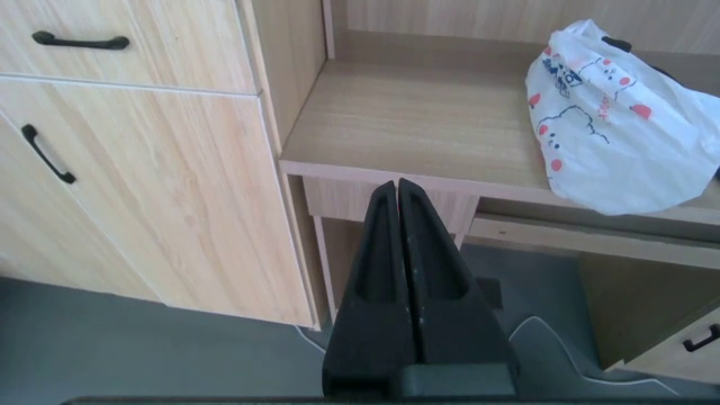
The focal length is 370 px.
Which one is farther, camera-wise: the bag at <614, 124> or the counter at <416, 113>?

counter

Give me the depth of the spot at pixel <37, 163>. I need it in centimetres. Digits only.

61.4

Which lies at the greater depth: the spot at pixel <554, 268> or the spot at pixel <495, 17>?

spot at pixel <554, 268>

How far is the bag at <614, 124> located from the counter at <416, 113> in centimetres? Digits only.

27.3

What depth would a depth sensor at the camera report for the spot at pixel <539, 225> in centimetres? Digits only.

58.2

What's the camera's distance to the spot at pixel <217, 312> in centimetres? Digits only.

92.7

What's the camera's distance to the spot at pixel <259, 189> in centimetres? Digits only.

58.7

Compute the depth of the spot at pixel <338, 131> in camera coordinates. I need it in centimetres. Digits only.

57.6

